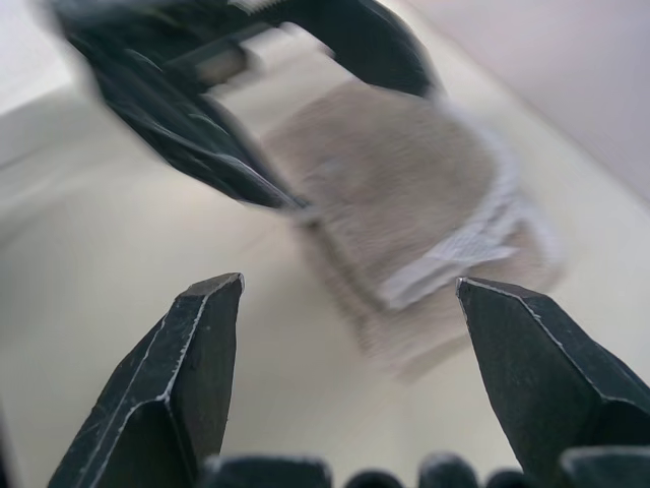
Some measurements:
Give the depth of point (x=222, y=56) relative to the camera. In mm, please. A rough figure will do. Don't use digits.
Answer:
one hundred thirty-five millimetres
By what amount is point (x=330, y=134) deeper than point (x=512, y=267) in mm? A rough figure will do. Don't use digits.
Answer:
forty-five millimetres
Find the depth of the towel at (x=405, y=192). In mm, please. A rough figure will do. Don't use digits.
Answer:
two hundred fifty-two millimetres
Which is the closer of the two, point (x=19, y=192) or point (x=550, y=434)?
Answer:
point (x=550, y=434)
